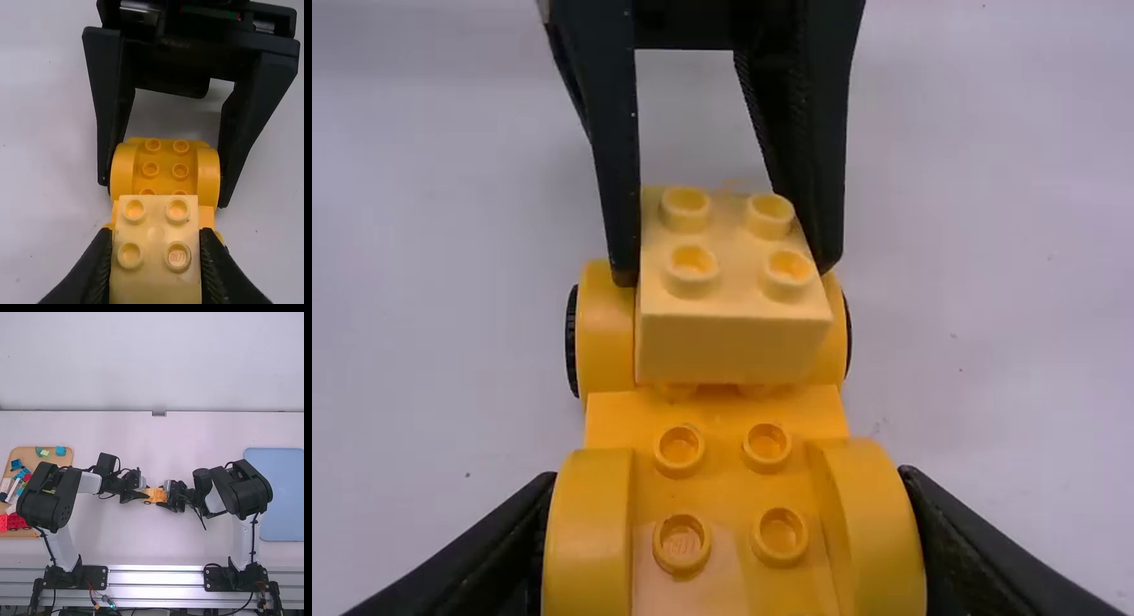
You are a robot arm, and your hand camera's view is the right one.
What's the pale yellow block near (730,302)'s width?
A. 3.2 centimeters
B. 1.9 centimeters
A
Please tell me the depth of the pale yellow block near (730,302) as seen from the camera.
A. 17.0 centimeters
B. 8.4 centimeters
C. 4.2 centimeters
B
